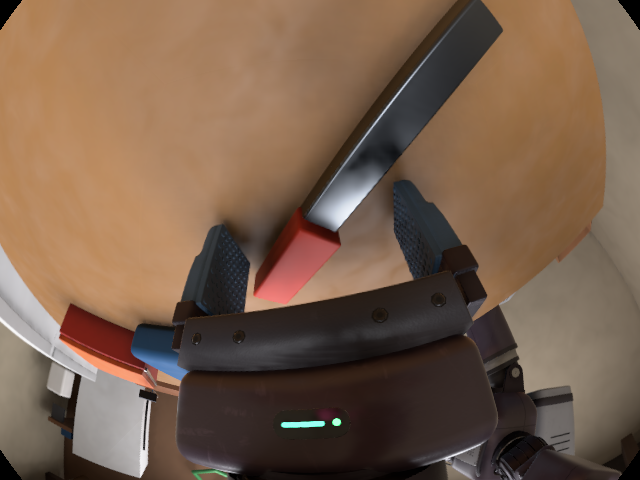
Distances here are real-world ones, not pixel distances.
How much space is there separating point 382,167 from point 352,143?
0.018 meters

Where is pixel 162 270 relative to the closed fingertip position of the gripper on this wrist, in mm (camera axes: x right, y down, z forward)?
(-126, 33, 27)

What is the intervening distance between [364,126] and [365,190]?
3.1 centimetres

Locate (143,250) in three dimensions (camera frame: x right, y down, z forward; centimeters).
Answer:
(-13.5, 0.8, 14.1)

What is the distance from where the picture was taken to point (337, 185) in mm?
105

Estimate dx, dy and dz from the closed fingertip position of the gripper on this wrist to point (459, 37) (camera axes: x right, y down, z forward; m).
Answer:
(0.060, -0.074, -0.077)

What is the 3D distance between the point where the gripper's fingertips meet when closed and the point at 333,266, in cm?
4.9

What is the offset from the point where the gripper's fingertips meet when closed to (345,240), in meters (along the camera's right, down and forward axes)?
(0.021, 0.008, 0.020)

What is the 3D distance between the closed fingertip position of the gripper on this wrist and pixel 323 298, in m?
0.093

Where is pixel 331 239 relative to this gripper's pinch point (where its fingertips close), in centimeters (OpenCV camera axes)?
(1.0, 0.7, -1.2)

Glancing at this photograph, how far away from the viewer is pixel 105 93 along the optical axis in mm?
62

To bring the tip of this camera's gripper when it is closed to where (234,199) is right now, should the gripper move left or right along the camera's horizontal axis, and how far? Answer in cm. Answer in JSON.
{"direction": "left", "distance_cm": 4.3}

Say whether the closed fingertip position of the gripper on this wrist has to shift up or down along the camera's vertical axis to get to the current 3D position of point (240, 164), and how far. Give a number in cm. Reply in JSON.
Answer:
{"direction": "up", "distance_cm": 3.0}

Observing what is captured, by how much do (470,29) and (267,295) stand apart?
0.607 feet

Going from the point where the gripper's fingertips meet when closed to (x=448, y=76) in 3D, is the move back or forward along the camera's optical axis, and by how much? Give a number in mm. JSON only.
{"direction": "back", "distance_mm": 63}

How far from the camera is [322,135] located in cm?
10.0

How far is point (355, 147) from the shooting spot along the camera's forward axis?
0.092 metres

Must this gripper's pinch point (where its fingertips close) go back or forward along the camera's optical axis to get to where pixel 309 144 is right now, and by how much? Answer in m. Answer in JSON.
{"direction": "back", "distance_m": 0.028}

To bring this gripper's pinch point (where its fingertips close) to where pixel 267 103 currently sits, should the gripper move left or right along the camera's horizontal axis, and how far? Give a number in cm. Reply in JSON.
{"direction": "left", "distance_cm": 1.9}

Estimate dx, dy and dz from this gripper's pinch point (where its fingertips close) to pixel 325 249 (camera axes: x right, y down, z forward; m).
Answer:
(0.007, 0.012, -0.010)
